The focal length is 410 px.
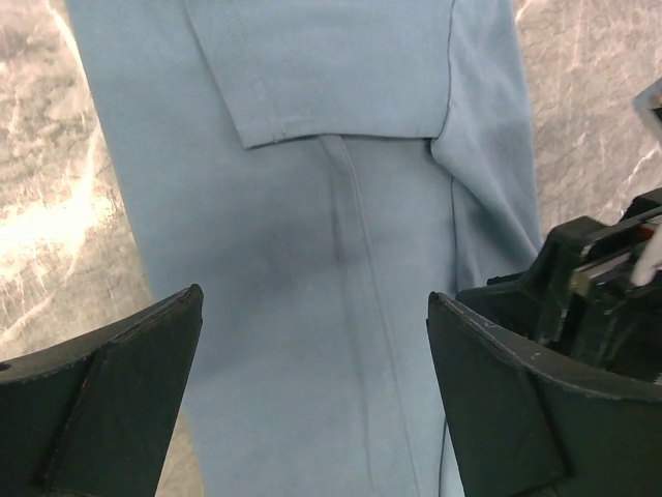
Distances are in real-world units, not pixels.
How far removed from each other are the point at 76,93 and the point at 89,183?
0.140 feet

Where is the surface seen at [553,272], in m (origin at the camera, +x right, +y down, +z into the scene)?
(0.091, 0.009, 0.162)

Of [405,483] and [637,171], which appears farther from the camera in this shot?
[637,171]

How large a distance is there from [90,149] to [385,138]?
16.6 centimetres

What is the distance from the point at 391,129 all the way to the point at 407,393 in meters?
0.18

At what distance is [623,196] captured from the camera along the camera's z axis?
35.5 centimetres

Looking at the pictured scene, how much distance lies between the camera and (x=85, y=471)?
0.08 meters

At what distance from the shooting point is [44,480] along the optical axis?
73 millimetres

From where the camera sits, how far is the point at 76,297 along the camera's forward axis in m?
0.20

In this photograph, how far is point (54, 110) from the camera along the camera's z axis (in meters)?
0.19

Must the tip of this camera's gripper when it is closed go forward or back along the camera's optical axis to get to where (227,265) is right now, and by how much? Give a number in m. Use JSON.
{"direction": "forward", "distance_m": 0.075}

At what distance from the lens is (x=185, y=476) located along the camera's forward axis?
0.22 meters

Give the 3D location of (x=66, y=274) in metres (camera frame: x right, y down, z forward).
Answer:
(-0.127, 0.011, 0.194)

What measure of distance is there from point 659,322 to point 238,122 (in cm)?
21.0

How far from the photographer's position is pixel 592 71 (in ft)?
1.08

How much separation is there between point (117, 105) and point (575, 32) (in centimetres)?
33.9

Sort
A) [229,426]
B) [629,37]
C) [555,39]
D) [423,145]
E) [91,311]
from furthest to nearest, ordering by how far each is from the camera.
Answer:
[629,37]
[555,39]
[423,145]
[229,426]
[91,311]

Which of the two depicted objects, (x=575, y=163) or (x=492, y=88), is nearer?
(x=492, y=88)

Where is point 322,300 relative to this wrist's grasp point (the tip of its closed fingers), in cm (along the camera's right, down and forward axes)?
(0.1, 1.3, 9.9)

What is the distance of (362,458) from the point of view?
268 mm

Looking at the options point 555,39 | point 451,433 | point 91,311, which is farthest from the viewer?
point 555,39

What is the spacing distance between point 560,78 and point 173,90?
288 mm

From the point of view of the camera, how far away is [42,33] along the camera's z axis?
0.603 feet

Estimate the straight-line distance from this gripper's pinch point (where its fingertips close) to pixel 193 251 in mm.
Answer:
96

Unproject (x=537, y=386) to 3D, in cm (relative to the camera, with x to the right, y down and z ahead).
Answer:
(3.7, 2.4, 7.1)

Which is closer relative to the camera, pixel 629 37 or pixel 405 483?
pixel 405 483

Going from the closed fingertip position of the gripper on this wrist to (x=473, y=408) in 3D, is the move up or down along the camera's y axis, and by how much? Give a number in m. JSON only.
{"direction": "down", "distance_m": 0.022}
